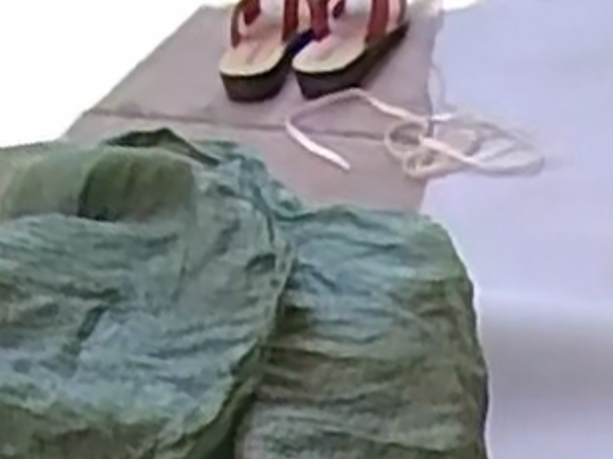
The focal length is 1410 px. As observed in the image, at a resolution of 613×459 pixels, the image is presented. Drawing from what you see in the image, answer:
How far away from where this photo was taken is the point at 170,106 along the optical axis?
1555mm

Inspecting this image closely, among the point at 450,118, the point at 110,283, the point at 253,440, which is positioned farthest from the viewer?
the point at 450,118

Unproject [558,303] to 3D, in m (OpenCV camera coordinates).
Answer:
(0.204, 0.060, 1.134)

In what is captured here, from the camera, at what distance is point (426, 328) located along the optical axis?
0.601 meters

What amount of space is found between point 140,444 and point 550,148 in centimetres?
90.3

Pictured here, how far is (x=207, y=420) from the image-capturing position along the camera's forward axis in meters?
0.536

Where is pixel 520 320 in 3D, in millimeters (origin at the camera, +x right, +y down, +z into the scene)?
(171, 73, 1123)

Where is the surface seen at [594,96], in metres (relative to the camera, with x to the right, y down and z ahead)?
(0.284, -0.131, 1.383)

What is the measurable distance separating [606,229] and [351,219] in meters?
0.600

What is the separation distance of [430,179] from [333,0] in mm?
405

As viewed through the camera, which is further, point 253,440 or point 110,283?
point 110,283

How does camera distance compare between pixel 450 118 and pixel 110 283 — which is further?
pixel 450 118

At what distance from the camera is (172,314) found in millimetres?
598

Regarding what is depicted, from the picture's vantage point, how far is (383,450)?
1.848 ft

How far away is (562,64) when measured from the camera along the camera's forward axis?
56.49 inches

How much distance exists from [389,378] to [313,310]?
1.83 inches

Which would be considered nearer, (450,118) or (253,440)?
(253,440)

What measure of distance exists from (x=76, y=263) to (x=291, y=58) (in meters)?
0.976

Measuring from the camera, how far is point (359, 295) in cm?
60.8

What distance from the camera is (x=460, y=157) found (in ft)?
4.534

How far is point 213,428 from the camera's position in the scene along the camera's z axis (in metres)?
0.541

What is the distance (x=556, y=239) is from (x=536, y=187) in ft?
0.290

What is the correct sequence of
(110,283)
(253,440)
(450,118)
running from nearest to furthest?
1. (253,440)
2. (110,283)
3. (450,118)
